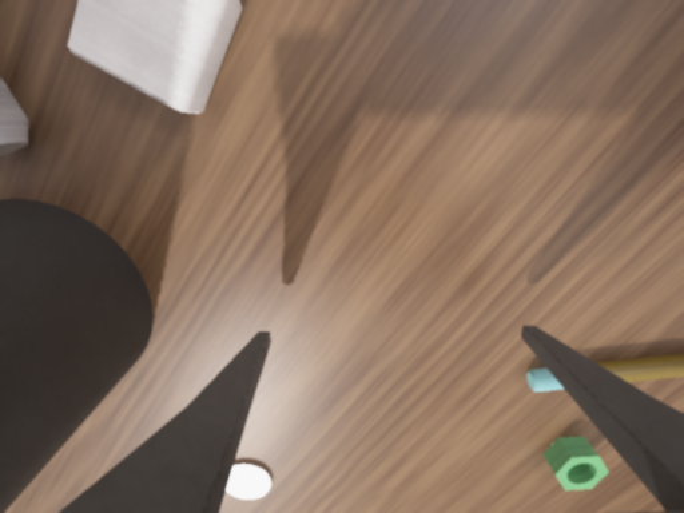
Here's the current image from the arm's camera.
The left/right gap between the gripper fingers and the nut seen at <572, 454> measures 7.8 cm to the right.
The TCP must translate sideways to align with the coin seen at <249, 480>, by 6.1 cm to the left.
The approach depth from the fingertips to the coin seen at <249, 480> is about 1.4 cm.
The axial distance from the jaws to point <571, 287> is 1.4 cm.
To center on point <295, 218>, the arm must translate left.
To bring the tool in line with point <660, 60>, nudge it right.
